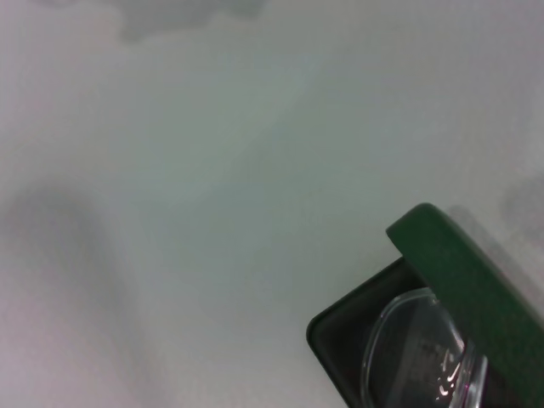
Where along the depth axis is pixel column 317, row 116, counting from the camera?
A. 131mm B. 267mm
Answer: B
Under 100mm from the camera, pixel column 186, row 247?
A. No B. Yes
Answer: A
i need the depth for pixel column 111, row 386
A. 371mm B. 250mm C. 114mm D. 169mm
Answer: B
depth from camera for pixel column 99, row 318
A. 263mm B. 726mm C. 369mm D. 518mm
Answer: A
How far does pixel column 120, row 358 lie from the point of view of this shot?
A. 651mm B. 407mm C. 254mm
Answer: C
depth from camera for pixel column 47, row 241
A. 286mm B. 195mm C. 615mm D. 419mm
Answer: A
